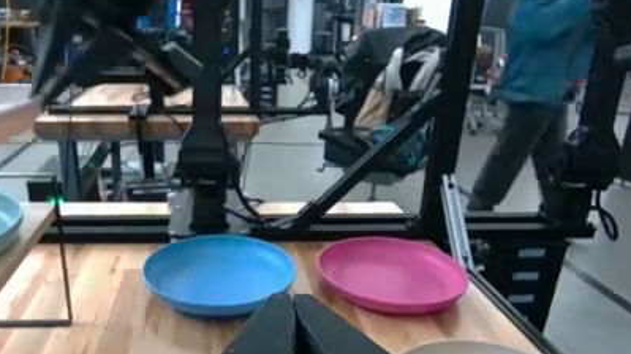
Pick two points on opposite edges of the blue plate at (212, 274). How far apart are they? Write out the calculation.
Physical size ≈ 19.2 cm
Edges: (144, 276), (294, 276)
Size in pixels = 294 - 144 = 150 px
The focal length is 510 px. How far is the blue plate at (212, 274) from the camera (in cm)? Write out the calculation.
Depth = focal length * physical size / size in pixels = 510 * 19.2 / 150 = 65.3 cm
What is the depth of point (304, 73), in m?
2.129
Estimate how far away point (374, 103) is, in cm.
251.8
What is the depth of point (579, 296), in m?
2.398
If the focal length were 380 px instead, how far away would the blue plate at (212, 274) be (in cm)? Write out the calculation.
Depth = focal length * physical size / size in pixels = 380 * 19.2 / 150 = 48.6 cm
